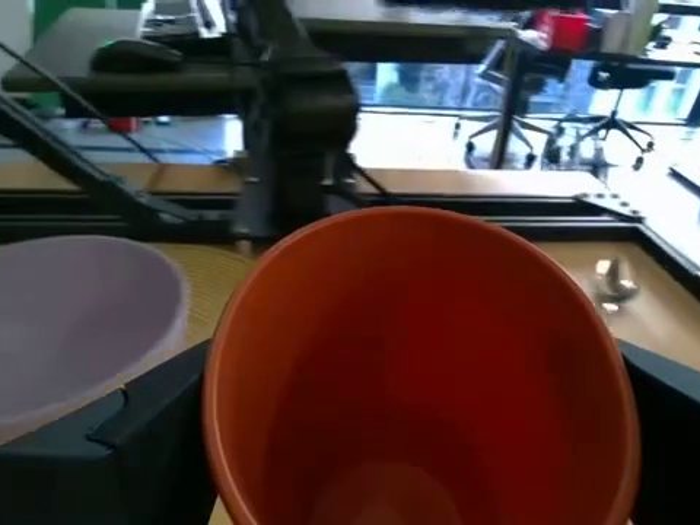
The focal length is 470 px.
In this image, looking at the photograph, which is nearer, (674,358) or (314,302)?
(314,302)

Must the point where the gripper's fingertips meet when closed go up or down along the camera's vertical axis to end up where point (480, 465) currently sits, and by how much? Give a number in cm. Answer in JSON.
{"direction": "down", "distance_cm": 3.2}

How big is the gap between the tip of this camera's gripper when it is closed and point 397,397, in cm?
2.5

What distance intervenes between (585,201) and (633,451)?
0.521 meters

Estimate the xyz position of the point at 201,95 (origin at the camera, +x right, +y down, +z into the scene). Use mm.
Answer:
(-217, -246, 702)

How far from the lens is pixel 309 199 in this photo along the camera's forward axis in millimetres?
439

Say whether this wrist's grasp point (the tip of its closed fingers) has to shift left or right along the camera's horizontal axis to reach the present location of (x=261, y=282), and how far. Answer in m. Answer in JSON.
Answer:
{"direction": "left", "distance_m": 0.032}

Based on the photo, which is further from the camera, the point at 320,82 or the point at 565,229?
the point at 565,229

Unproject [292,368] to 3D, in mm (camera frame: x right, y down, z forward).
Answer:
(-13, 24, 109)

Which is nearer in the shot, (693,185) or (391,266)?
(391,266)

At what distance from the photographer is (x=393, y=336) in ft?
0.389

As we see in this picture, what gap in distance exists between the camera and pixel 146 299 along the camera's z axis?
30.3 cm

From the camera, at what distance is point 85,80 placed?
643 mm

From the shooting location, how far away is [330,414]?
122 mm

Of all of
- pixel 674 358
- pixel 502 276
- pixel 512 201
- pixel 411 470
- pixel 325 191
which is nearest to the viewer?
pixel 502 276

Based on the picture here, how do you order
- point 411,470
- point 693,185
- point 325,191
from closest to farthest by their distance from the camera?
point 411,470, point 325,191, point 693,185

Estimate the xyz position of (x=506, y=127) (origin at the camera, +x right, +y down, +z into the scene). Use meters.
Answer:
(0.810, -0.695, 2.393)

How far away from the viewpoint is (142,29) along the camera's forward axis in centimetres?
80.7

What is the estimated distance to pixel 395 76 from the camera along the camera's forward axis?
3160 millimetres

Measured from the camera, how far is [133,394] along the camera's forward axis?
73 mm

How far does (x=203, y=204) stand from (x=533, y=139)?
292.5 centimetres

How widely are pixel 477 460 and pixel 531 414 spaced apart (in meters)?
0.023

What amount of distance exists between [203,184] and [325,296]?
0.480 m

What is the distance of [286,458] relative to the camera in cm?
11.2

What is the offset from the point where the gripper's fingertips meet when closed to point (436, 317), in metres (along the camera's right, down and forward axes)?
(0.006, -0.005, 0.006)

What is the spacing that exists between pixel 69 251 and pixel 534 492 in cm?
31.0

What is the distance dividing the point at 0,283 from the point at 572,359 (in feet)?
1.064
